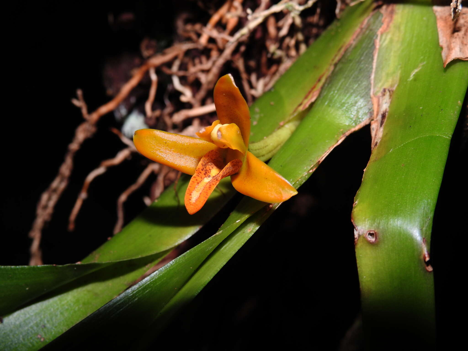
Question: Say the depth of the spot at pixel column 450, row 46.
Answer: 0.096 m or so.

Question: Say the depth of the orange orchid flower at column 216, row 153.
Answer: 0.092 m or so.

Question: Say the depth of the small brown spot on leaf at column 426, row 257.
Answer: 0.070 m or so.

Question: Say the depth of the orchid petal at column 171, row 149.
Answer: 0.089 m or so.

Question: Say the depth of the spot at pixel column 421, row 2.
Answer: 0.106 m or so.

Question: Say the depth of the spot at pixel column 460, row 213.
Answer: 0.128 m or so.

